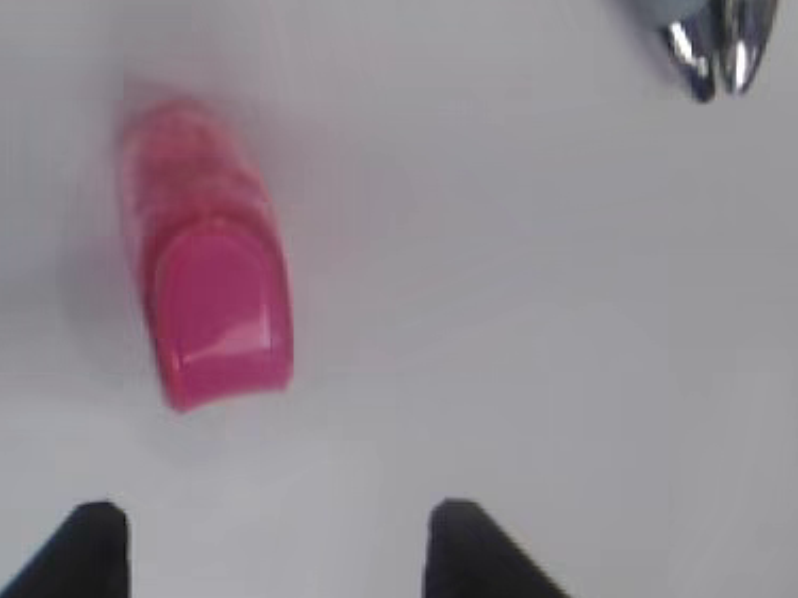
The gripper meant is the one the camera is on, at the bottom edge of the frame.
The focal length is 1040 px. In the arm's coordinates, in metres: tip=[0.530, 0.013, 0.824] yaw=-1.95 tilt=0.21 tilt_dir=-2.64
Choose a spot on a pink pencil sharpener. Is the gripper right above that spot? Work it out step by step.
Pink pencil sharpener: at (207, 286)
Where the gripper would land: (218, 323)
Offset right in the picture ~ -0.006 m
Offset up in the picture ~ 0.026 m
Picture right, in the arm's axes = (cos(yaw), sin(yaw)) = (cos(-1.95), sin(-1.95)) = (-0.370, -0.929)
Picture up, in the arm's axes = (-sin(yaw), cos(yaw)) = (0.929, -0.370)
Move = offset right * picture right + offset up * picture up = -0.006 * (-0.370, -0.929) + 0.026 * (0.929, -0.370) = (0.026, -0.004) m
Goal = tip + move = (0.530, 0.013) + (0.026, -0.004) = (0.556, 0.009) m
Distance to move = sqrt(0.026**2 + (-0.004)**2) = 0.026 m
Lined up (within 0.02 m)? 0.026 >= 0.02, so no
